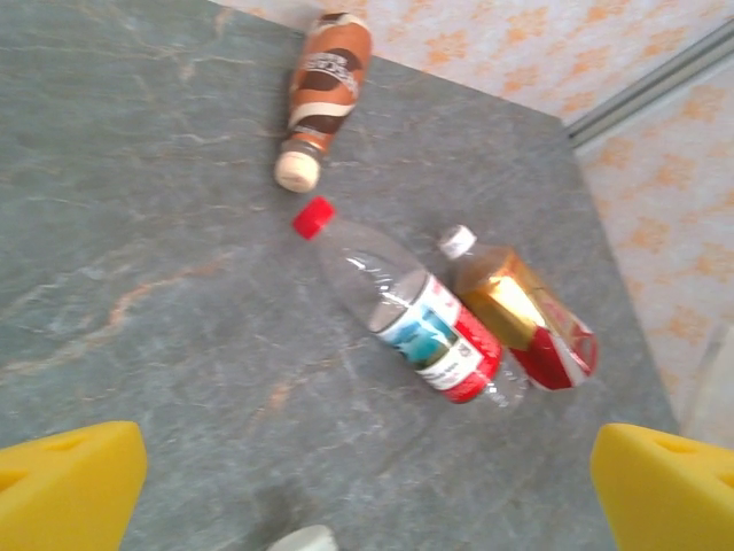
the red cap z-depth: 32.1 cm
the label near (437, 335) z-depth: 33.1 cm
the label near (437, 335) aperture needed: 6.0 cm
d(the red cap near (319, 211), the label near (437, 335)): 12.4 cm
